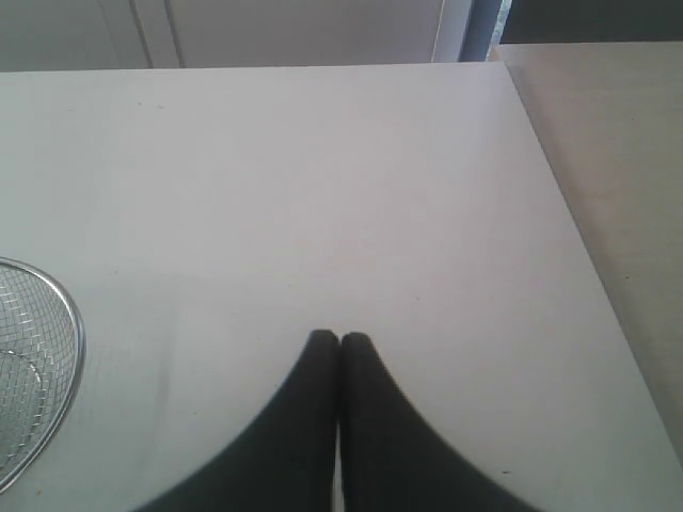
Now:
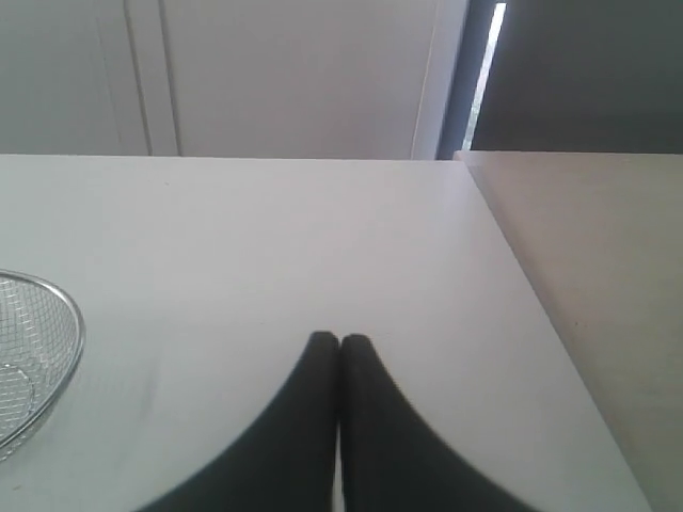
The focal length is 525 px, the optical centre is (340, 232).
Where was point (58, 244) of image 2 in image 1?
[47, 201]
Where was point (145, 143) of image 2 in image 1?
[131, 45]
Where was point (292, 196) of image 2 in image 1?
[303, 123]
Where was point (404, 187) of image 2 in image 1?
[432, 103]
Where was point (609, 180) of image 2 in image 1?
[673, 79]
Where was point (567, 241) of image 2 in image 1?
[621, 167]
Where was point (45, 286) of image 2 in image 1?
[34, 274]
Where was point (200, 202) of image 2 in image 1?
[199, 136]
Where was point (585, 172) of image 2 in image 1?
[645, 68]
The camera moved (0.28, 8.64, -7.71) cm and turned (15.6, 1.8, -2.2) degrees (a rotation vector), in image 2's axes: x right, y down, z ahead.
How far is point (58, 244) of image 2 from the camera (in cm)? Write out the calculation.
Same point in image 1: (47, 201)
Lens distortion: small
Corrected for the turn = (47, 201) rotated by (-15.6, -1.8, 2.2) degrees = (18, 334)
Shift in y = 334 - 244 = 90 px
Pixels from centre = 334 - 232 = 102 px
Depth = (focal length × move down - pixels from centre × move ahead) / shift = (525 × 8.64 - 102 × (-7.71)) / 90 = (4536 - (-786.42)) / 90 = 5322.42 / 90 = 59.1 cm
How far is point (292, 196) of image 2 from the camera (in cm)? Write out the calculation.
Same point in image 1: (303, 123)
Lens distortion: small
Corrected for the turn = (303, 123) rotated by (-15.6, -1.8, 2.2) degrees = (289, 266)
Shift in y = 266 - 196 = 70 px
Pixels from centre = 266 - 232 = 34 px
Depth = (focal length × move down - pixels from centre × move ahead) / shift = (525 × 8.64 - 34 × (-7.71)) / 70 = (4536 - (-262.14)) / 70 = 4798.14 / 70 = 68.5 cm
